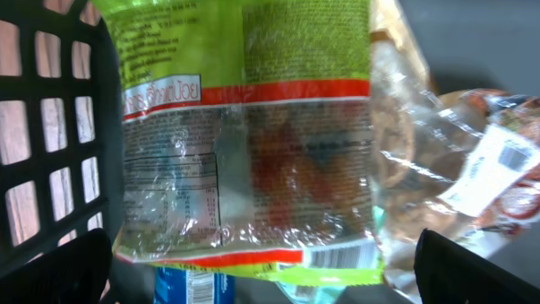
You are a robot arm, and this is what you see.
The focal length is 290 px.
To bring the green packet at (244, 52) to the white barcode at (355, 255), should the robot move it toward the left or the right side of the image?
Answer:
Right.
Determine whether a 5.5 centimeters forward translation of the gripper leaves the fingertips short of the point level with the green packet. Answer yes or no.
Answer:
Yes.
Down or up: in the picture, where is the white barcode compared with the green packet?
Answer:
Down.
